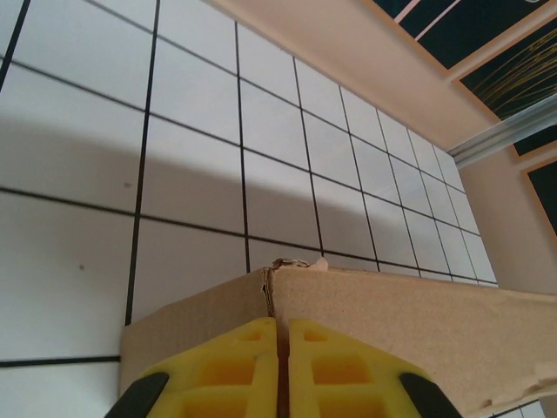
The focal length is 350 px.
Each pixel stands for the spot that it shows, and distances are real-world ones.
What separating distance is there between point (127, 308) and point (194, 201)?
0.341 ft

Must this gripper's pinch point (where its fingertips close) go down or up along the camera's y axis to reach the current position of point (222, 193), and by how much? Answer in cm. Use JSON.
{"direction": "up", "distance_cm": 5.0}

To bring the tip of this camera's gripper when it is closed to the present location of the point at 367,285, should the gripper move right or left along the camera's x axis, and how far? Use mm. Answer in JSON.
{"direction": "right", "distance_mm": 30}

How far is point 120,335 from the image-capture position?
0.728 ft

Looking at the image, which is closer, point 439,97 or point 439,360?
point 439,360

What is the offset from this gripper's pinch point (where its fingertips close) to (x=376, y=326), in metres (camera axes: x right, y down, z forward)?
(0.032, 0.005, 0.023)

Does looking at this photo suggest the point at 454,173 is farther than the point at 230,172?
Yes

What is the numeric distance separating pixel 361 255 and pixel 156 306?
25.9cm

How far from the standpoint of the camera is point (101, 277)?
228mm

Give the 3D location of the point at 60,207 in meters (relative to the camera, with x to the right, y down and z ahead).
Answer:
(-0.144, -0.002, 0.228)

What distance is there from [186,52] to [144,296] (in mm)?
259

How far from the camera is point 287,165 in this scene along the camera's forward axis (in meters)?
0.398

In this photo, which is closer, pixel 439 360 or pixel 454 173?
pixel 439 360

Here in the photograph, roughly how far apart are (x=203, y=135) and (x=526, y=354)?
11.54 inches

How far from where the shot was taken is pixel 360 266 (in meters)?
0.411

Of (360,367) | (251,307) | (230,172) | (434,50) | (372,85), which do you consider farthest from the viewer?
(372,85)

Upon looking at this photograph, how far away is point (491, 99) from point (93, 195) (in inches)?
29.53

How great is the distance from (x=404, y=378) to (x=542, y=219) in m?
0.815

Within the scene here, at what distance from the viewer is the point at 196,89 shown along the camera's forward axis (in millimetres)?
350

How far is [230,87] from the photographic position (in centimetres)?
38.6

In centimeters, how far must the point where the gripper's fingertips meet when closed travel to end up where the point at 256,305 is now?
1.3

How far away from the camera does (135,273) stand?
0.796 feet

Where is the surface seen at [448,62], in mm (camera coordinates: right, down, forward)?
(299, -258, 593)

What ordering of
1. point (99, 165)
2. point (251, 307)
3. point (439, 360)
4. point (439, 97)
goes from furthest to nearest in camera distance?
point (439, 97)
point (99, 165)
point (439, 360)
point (251, 307)

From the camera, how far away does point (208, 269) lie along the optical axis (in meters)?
0.281

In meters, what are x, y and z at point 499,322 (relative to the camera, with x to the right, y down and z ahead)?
(0.107, 0.054, 0.164)

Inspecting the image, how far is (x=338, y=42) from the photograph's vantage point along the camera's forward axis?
0.531m
